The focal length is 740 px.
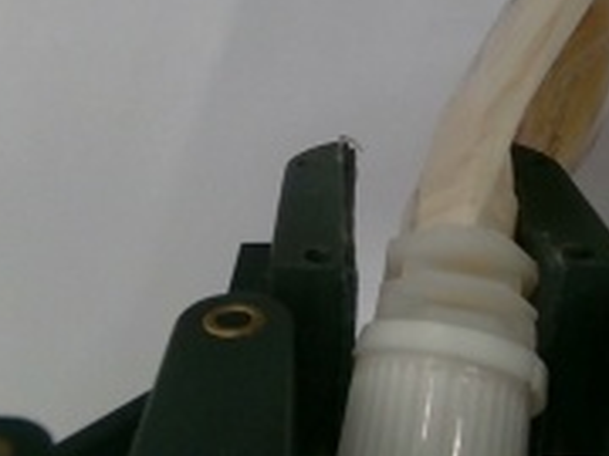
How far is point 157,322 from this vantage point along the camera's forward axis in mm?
227

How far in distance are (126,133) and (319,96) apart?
0.07 metres

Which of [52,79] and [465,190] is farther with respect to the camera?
[52,79]

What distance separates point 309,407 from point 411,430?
0.01 metres

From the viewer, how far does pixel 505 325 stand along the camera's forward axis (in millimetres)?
79

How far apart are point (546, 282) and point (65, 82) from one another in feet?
0.71

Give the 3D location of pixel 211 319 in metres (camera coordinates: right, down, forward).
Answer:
(-0.009, 0.009, 0.077)

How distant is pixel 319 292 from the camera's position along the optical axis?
82 millimetres

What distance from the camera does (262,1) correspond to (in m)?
0.25

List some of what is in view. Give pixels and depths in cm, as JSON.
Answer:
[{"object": "white screw cap", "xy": [438, 430], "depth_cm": 7.3}]

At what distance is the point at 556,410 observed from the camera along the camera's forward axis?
0.08 metres

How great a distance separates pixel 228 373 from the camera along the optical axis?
69 millimetres

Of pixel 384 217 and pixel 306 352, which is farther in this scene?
pixel 384 217

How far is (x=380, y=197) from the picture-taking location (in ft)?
0.72

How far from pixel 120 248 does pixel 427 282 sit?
0.558ft

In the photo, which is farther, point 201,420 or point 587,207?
point 587,207

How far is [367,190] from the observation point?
0.22m

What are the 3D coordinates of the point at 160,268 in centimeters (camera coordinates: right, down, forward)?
(-4.4, 1.2, 23.2)
